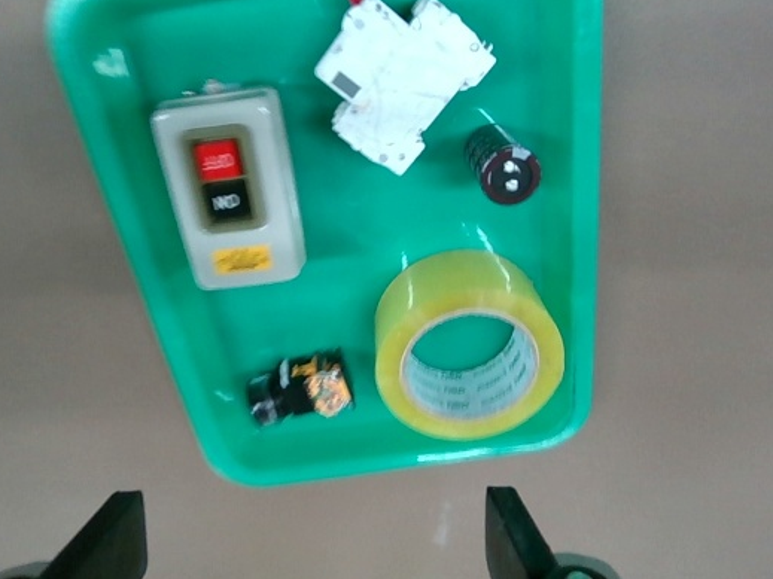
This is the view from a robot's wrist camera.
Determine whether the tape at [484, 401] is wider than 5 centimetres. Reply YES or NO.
YES
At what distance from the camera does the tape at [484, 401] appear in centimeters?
36.8
